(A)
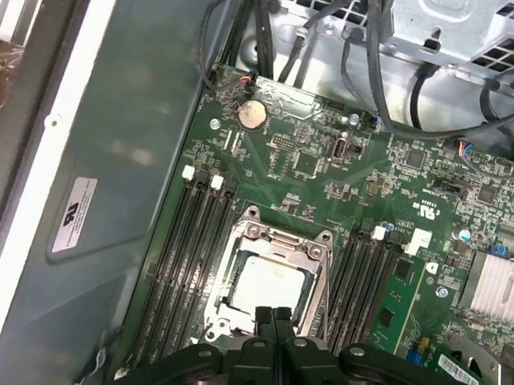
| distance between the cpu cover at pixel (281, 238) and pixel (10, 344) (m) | 0.16 |
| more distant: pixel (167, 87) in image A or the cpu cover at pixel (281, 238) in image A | cpu cover at pixel (281, 238) in image A |
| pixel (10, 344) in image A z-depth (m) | 0.11 |
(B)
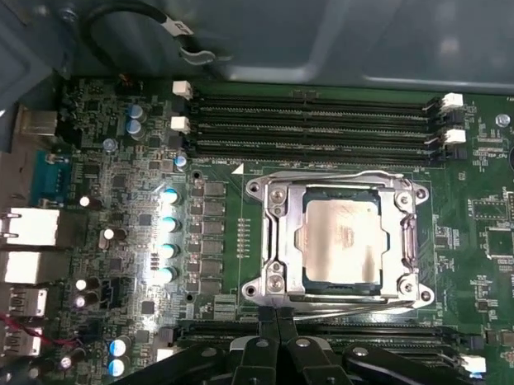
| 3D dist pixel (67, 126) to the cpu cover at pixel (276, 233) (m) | 0.12 |
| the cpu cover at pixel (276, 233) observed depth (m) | 0.17 |
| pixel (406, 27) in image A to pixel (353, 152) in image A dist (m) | 0.09 |
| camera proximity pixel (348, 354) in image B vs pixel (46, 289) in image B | pixel (348, 354) in image B |
